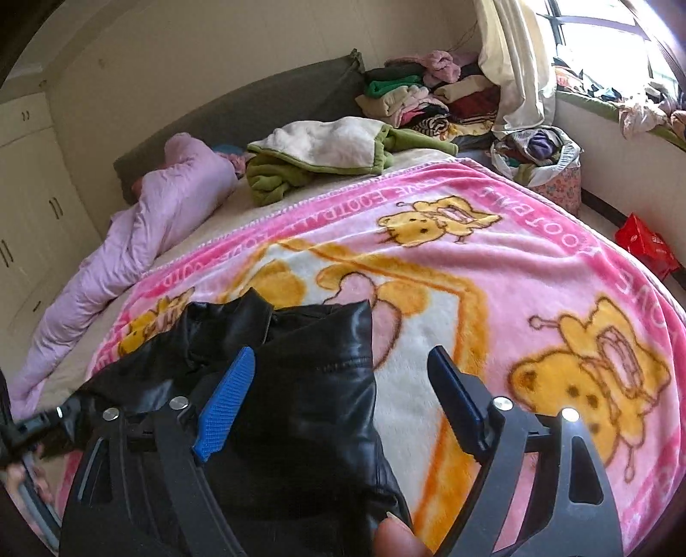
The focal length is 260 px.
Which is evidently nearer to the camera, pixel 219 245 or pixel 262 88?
pixel 219 245

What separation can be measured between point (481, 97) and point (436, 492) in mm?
1819

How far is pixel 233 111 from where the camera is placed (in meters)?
1.50

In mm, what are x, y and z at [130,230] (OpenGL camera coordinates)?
(-763, 184, -721)

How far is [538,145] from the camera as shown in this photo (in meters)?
0.93

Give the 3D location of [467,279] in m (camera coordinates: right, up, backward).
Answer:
(0.161, 0.003, -0.310)

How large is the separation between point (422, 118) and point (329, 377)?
150.1 cm

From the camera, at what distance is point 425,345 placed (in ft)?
0.86

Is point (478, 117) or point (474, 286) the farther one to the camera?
point (478, 117)

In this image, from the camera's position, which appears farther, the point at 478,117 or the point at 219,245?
the point at 478,117

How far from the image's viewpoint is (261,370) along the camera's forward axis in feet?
0.81

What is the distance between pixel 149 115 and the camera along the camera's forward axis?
1.41 meters

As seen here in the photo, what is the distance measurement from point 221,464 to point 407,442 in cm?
16.7

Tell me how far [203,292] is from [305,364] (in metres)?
0.33

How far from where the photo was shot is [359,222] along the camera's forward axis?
1.654ft

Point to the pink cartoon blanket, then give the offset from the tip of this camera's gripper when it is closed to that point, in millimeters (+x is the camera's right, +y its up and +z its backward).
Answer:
[536,274], offset (251, 45, -144)

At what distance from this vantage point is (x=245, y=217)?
2.574 feet

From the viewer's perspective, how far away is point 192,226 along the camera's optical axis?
0.87 meters
